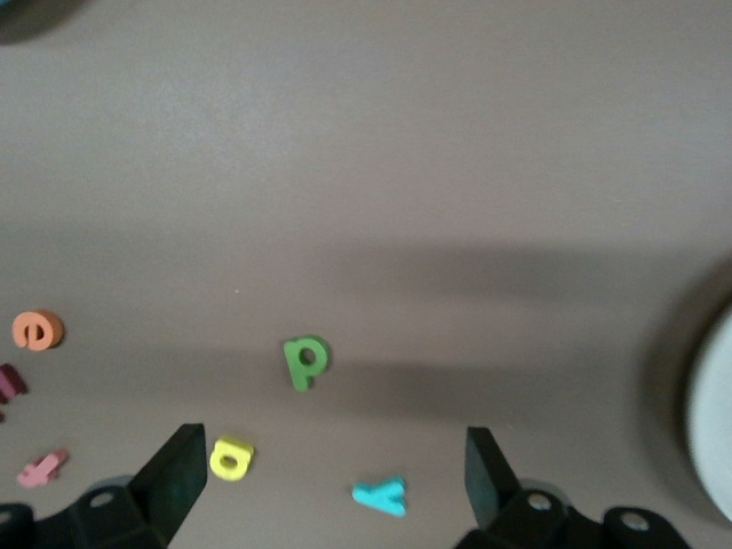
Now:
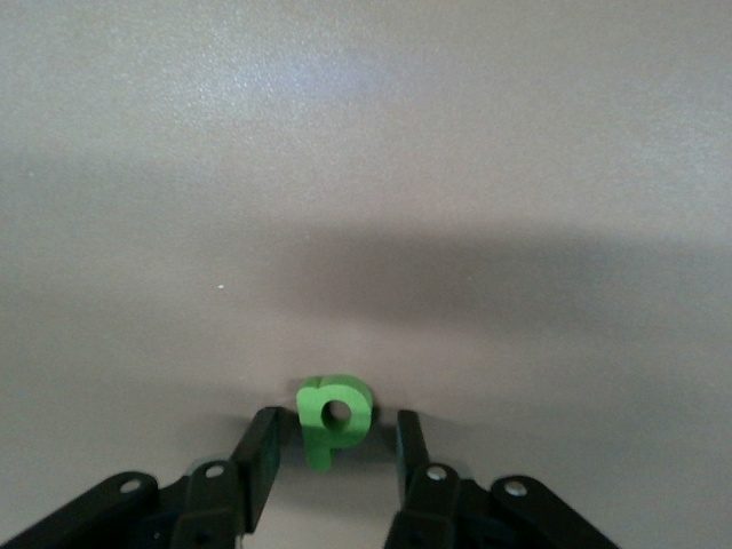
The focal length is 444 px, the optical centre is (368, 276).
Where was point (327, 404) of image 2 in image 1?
[301, 350]
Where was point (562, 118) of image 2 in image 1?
[407, 183]
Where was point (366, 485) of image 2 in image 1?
[330, 398]
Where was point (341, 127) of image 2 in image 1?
[292, 199]
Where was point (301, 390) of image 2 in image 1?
[285, 343]
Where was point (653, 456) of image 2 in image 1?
[491, 365]
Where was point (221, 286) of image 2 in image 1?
[236, 291]
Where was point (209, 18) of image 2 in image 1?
[218, 151]
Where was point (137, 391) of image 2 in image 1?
[195, 355]
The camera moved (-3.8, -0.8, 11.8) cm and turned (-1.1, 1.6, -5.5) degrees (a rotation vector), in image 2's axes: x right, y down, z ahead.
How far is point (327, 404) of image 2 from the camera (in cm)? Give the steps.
In image 1: (301, 350)
Lens distortion: small
With the camera's turn undone = (301, 350) rotated by (1.1, -1.6, 5.5) degrees = (282, 334)
Parallax in y = 334 − 404 = -70 px
Pixels from centre = 334 − 276 = 58 px
Depth = (focal length × move down − pixels from centre × move ahead) / parallax = (444 × (-0.8) − 58 × 11.8) / (-70) = (-355.2 − 684.4) / (-70) = -1039.6 / (-70) = 14.9 cm
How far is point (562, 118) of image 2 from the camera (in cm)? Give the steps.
In image 1: (407, 183)
Lens distortion: small
With the camera's turn undone = (407, 183) rotated by (1.1, -1.6, 5.5) degrees = (404, 178)
Parallax in x = 404 − 562 = -158 px
Pixels from centre = 404 − 368 = 36 px
Depth = (focal length × move right − pixels from centre × move ahead) / parallax = (444 × (-3.8) − 36 × 11.8) / (-158) = (-1687.2 − 424.8) / (-158) = -2112 / (-158) = 13.4 cm
